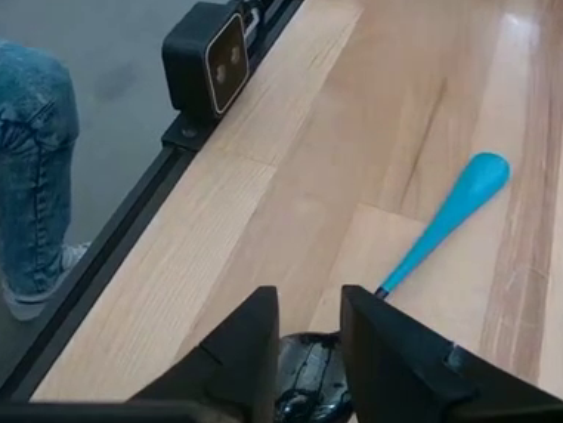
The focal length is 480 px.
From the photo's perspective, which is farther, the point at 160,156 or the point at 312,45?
the point at 312,45

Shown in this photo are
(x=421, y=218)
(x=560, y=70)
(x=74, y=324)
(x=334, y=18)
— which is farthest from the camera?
(x=334, y=18)

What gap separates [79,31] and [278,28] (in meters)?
1.537

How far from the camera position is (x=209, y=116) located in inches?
10.46

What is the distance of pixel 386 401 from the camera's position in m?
0.078

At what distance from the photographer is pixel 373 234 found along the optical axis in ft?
0.769

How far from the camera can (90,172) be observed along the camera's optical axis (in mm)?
1247

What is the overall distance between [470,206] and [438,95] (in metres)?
0.086

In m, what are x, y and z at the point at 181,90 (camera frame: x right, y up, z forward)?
(-0.054, 0.065, 0.257)

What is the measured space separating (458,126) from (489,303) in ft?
0.367

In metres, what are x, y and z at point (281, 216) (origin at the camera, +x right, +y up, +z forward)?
(0.000, -0.003, 0.240)

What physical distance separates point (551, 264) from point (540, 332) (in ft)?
0.121

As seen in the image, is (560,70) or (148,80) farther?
(148,80)

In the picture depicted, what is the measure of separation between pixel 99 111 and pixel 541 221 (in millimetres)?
1352

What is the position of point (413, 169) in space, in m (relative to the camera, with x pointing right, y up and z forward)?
(0.070, 0.022, 0.260)

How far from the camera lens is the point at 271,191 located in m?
0.249

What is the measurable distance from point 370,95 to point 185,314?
173 millimetres

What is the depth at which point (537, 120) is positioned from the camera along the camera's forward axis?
284 mm

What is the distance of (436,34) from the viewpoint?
33.3cm

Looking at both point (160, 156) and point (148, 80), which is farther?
point (148, 80)

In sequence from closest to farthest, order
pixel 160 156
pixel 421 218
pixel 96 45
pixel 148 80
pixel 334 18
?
pixel 421 218 < pixel 160 156 < pixel 334 18 < pixel 148 80 < pixel 96 45

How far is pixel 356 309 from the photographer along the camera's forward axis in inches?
3.60

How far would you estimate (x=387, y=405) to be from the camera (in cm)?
7.7
